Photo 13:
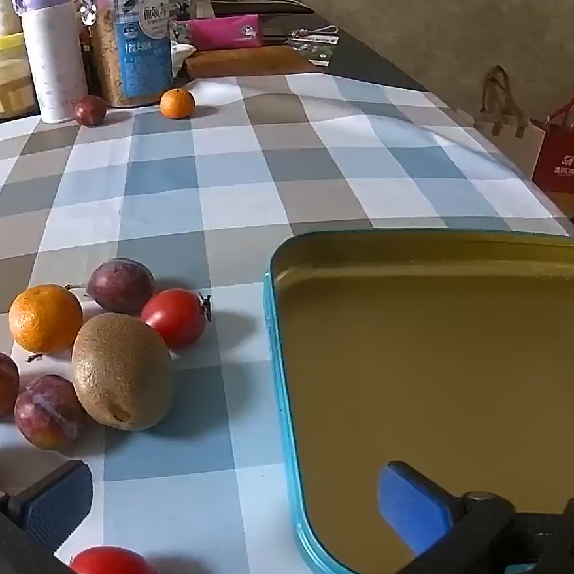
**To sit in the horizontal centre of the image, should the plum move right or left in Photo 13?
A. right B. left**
A

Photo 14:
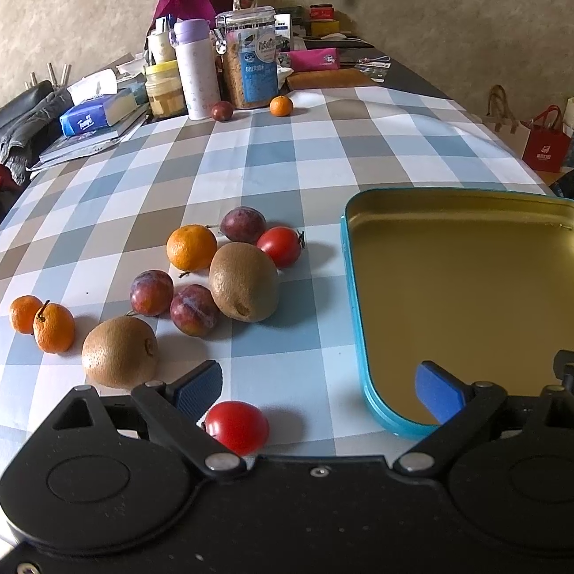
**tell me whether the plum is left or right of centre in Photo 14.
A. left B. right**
A

